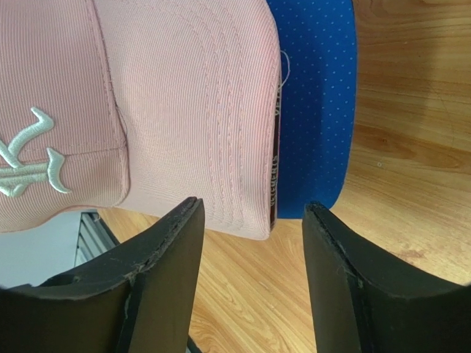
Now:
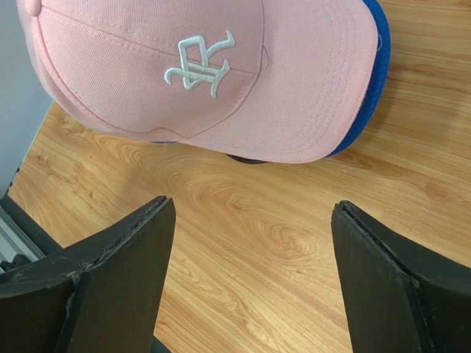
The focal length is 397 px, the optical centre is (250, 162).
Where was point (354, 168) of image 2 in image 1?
[391, 159]
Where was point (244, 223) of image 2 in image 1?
[274, 242]
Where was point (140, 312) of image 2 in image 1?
on the gripper
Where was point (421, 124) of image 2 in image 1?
out of view
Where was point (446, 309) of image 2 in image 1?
on the gripper
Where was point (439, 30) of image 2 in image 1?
out of view
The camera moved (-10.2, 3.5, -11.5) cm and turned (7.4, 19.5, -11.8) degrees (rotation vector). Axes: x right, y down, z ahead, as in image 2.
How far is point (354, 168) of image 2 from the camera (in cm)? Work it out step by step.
Match in image 1: (391, 159)
Lens distortion: small
Without the rotation = (391, 159) rotated by (-7.4, -19.5, 11.8) degrees = (244, 223)
Disparity in x = 244 − 354 = -110 px
Pixels from centre = 244 − 250 = -6 px
Depth = (focal length × move right − pixels from centre × move ahead) ÷ disparity = (397 × (-10.2) − (-6) × (-11.5)) ÷ (-110) = (-4049.4 − 69) ÷ (-110) = -4118.4 ÷ (-110) = 37.4 cm
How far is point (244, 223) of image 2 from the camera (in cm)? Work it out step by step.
Match in image 1: (274, 242)
Lens distortion: small
Without the rotation = (274, 242) rotated by (-7.4, -19.5, 11.8) degrees = (111, 291)
Disparity in x = 111 − 244 = -133 px
Pixels from centre = 111 − 250 = -139 px
Depth = (focal length × move right − pixels from centre × move ahead) ÷ disparity = (397 × (-10.2) − (-139) × (-11.5)) ÷ (-133) = (-4049.4 − 1598.5) ÷ (-133) = -5647.9 ÷ (-133) = 42.5 cm
